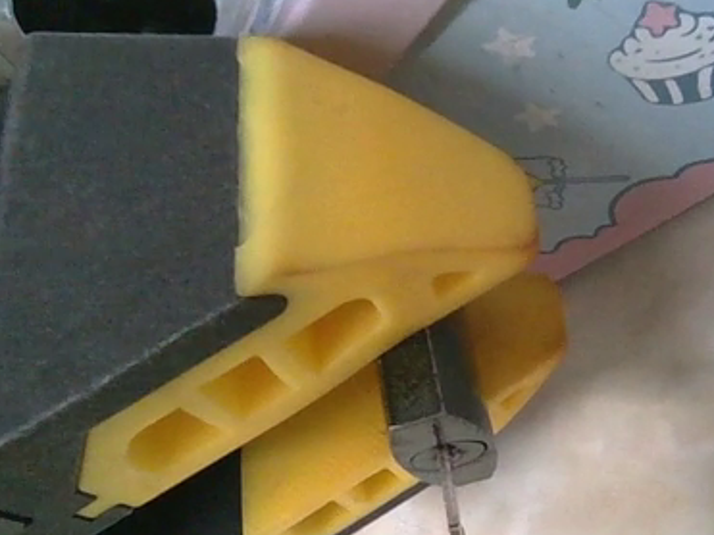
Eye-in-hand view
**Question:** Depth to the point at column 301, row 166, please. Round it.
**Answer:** Approximately 9 cm

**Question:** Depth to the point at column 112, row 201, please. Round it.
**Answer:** Approximately 9 cm

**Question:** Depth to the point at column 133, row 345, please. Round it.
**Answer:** Approximately 8 cm

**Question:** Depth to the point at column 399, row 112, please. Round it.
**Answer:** Approximately 10 cm

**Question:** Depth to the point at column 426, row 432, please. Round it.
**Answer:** Approximately 10 cm

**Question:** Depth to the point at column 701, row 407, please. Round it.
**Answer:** Approximately 12 cm

